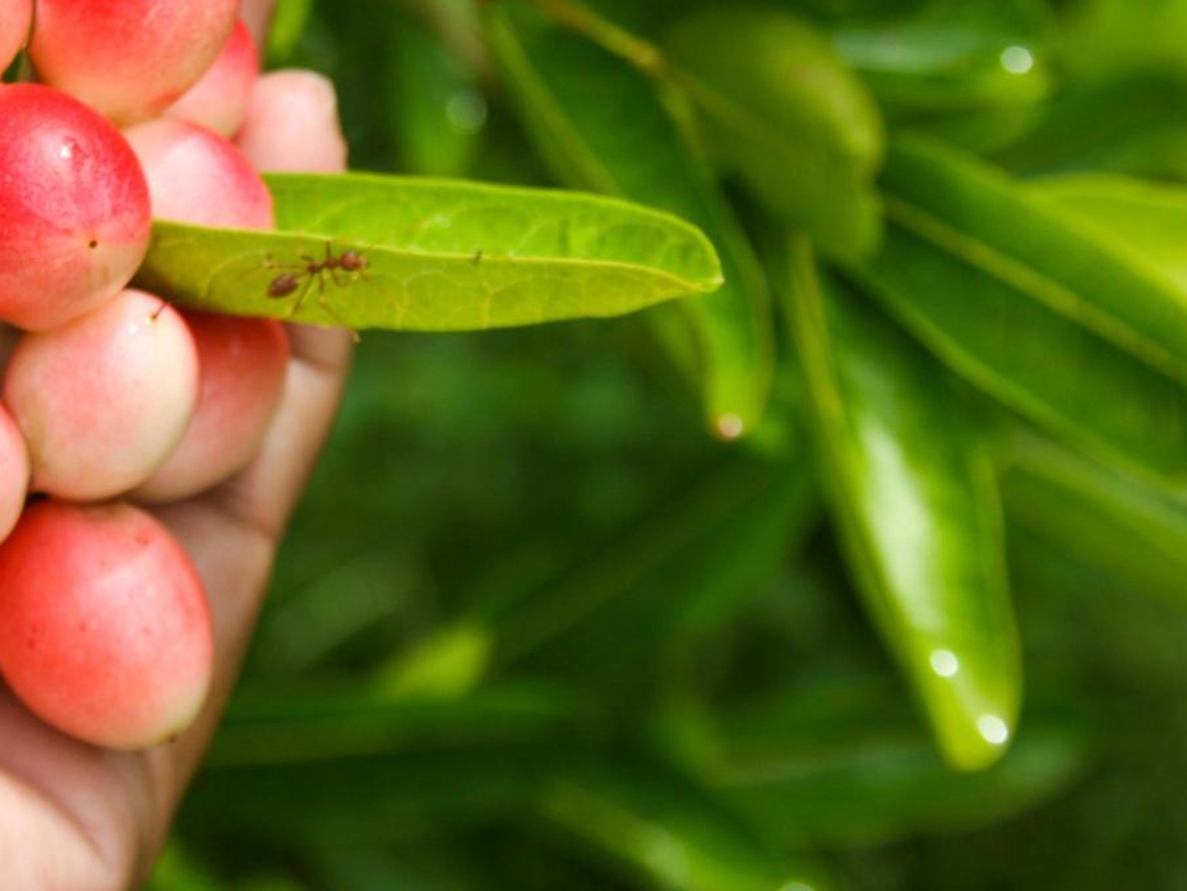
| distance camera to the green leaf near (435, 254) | 20.4 cm. |
